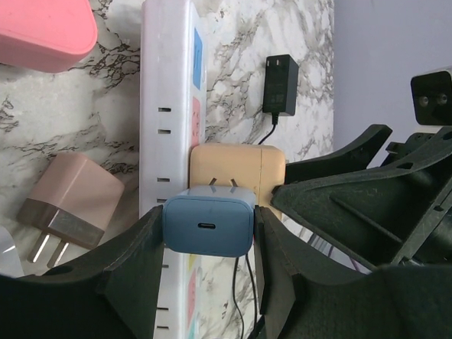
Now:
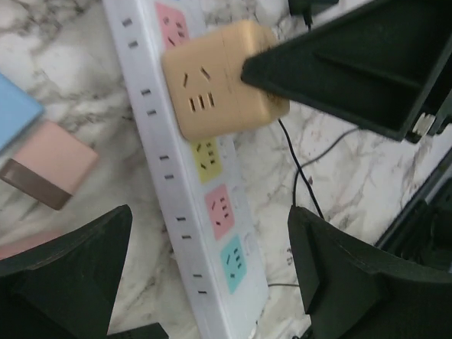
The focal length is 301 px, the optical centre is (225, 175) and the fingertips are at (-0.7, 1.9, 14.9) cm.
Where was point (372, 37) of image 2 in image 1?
[370, 195]
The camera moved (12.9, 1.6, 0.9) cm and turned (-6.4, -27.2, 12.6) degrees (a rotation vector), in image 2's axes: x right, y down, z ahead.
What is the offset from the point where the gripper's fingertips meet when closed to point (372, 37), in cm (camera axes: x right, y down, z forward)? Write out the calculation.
In image 1: (370, 195)
Lens distortion: small
With the camera's turn undone = (370, 195) rotated by (6.4, 27.2, -12.6) degrees = (621, 93)
Shift in x = 621 - 372 = 249 px
Pixels from centre = 621 - 225 = 396 px
Depth = (focal length * move right - pixels from centre * move ahead) / shift = (301 * 12.9 - 396 * 0.9) / 249 = (3882.9 - 356.4) / 249 = 3526.5 / 249 = 14.2 cm
Right of the camera ≈ 7.0 cm
Down from the camera ≈ -6.6 cm
From the fingertips = (right, down, depth) - fingertips = (7.0, -6.6, 14.2) - (-0.7, 1.9, 14.9) = (7.7, -8.5, -0.7) cm
Would closing now pinch that exact spot? no
